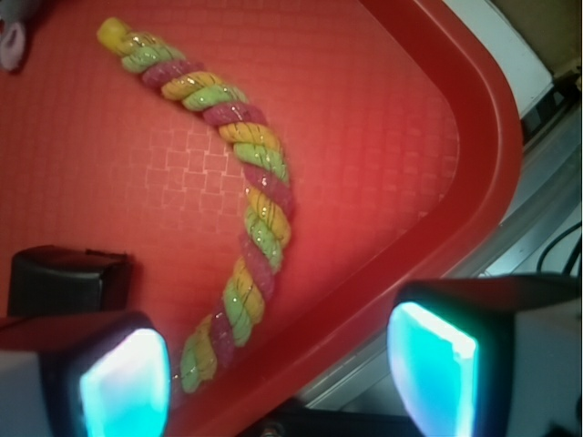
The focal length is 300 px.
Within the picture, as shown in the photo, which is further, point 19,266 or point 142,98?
point 142,98

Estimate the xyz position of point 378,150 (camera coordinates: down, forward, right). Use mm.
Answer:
(-30, 123, 42)

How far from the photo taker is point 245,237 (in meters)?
0.111

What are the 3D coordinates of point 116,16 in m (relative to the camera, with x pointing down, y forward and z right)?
(-0.093, 0.126, -0.072)

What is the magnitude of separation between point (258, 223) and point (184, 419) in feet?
0.274

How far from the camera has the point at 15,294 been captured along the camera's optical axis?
10.3 centimetres

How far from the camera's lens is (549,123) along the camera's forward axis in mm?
122

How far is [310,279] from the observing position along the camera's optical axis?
0.122m

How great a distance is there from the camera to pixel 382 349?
11.9 centimetres

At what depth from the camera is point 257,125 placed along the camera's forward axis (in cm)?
11.3

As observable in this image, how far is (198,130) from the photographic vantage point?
0.124 meters

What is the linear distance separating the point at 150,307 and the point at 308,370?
0.068 meters

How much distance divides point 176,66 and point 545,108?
0.532ft

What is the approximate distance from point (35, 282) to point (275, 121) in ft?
0.359

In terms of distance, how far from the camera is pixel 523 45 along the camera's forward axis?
0.129 m

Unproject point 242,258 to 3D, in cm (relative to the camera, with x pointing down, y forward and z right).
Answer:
(1.3, 11.0, -1.3)

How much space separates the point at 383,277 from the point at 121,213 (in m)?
0.109

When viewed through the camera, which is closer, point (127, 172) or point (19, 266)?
point (19, 266)

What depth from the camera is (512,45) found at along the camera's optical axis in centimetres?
12.9

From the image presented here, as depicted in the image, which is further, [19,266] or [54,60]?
[54,60]

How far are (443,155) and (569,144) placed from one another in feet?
0.199
